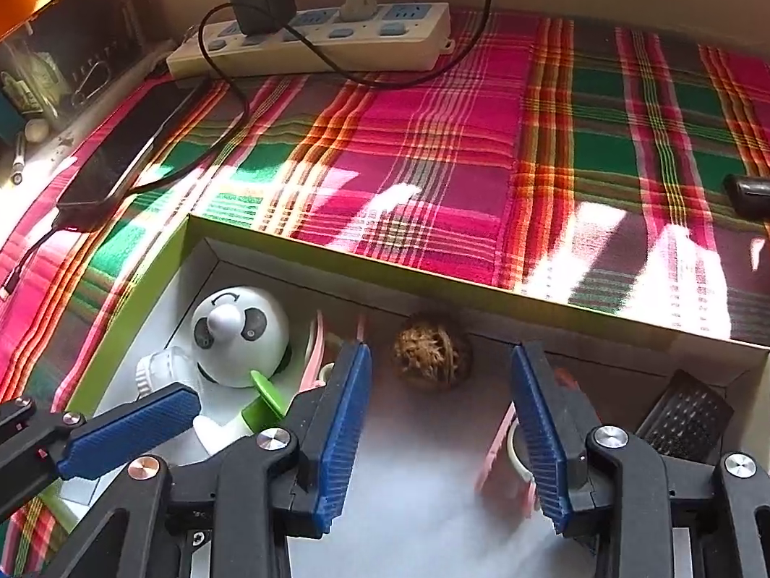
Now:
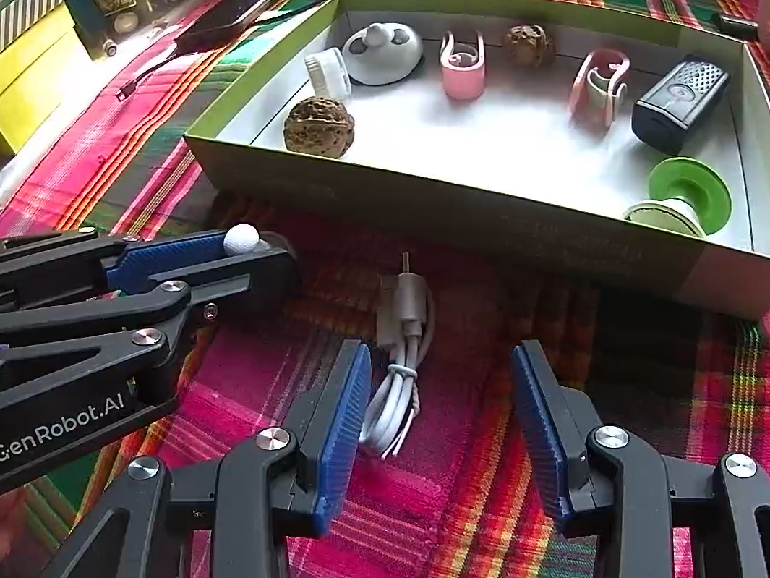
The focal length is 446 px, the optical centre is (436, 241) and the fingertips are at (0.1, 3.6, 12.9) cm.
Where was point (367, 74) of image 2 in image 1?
[219, 373]
